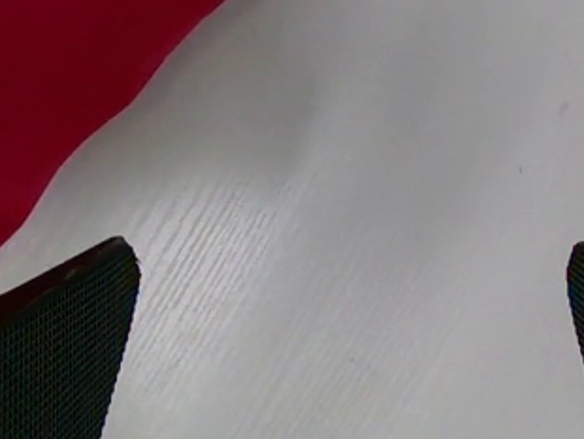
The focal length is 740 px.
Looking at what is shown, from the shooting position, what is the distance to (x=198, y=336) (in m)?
0.253

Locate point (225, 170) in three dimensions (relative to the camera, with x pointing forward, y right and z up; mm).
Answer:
(239, -21, 16)

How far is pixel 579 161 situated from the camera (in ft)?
0.895

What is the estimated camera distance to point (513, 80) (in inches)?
10.09

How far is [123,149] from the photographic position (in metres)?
0.230

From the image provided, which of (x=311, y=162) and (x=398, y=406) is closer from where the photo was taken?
(x=311, y=162)

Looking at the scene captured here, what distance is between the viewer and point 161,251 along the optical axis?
242 millimetres

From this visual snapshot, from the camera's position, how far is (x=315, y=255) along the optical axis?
0.256 meters

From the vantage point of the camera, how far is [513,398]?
0.295m

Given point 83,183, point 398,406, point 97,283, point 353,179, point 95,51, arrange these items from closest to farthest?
1. point 97,283
2. point 95,51
3. point 83,183
4. point 353,179
5. point 398,406

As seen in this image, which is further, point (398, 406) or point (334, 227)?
point (398, 406)

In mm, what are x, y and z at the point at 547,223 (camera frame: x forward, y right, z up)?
(277, 98, -1)

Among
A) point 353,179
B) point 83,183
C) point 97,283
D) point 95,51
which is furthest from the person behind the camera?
point 353,179

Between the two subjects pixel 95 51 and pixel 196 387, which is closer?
pixel 95 51

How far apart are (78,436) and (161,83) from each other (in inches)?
5.00

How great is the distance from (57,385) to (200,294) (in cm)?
13.2

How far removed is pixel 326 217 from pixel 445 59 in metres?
0.068

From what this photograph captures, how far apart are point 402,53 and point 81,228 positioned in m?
0.117

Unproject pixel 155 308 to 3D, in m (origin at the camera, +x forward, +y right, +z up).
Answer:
(0.247, -0.044, -0.028)

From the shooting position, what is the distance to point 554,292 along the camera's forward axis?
28.6 centimetres

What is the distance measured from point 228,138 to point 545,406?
0.173m

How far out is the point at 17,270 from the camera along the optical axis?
0.763ft

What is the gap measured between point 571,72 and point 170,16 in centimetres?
14.8
